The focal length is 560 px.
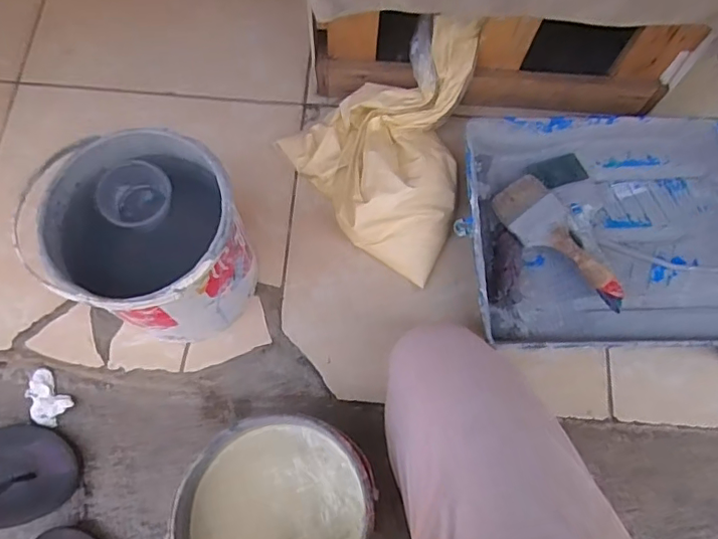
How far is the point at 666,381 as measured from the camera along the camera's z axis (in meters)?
0.644

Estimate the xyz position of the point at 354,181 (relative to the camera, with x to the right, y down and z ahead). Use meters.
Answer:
(-0.006, -0.108, 0.688)

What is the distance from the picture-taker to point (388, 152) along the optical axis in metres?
0.683

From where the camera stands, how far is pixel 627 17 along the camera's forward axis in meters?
0.602

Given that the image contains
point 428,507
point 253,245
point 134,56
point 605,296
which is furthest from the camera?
point 134,56

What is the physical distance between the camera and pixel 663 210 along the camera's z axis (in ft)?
2.206

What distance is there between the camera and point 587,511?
0.448 m

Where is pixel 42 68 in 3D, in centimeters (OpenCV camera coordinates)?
(-43.3, -27.5, 76.9)

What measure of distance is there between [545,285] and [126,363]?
1.626ft

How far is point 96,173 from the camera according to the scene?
1.841 feet

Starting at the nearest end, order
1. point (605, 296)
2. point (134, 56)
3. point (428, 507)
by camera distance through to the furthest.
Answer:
point (428, 507) < point (605, 296) < point (134, 56)

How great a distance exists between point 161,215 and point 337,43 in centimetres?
30.1

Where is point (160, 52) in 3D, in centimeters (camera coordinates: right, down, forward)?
(-28.4, -31.0, 80.1)

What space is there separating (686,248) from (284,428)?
50.1cm

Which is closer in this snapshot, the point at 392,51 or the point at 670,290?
the point at 670,290

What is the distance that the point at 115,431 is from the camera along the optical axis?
679 mm

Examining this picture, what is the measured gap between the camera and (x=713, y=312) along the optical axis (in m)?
0.633

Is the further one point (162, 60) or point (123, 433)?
point (162, 60)

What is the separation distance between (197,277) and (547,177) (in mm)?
427

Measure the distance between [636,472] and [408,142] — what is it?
48.3 centimetres

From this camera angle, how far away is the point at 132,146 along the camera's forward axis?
0.561 meters

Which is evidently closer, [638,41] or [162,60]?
[638,41]

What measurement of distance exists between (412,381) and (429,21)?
1.375ft
